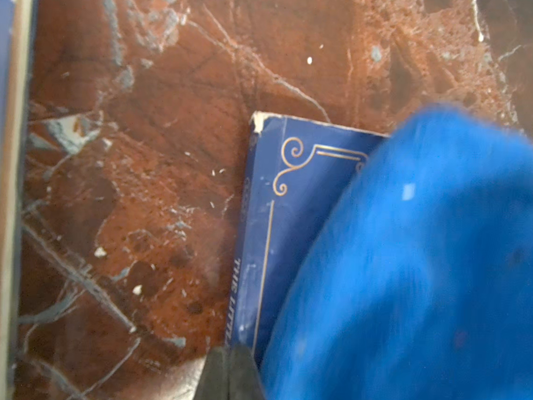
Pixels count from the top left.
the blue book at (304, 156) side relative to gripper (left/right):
right
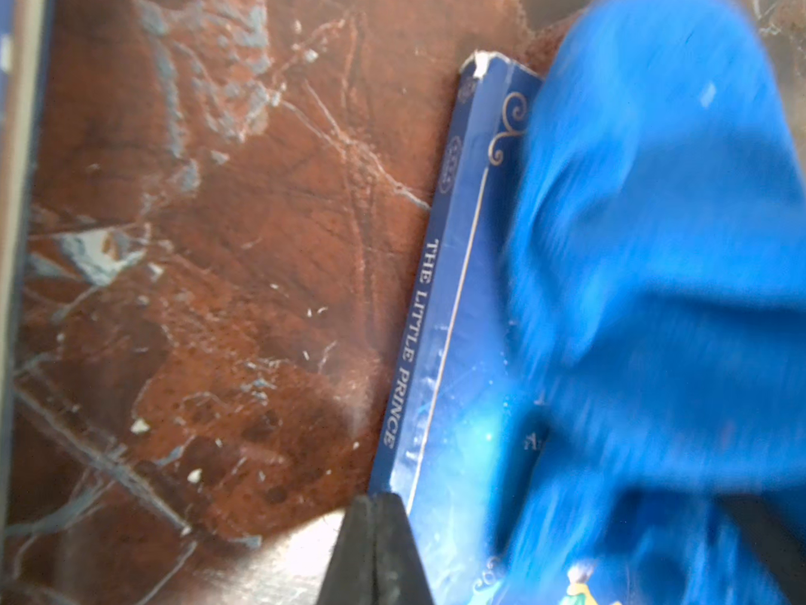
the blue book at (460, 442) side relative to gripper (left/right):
right
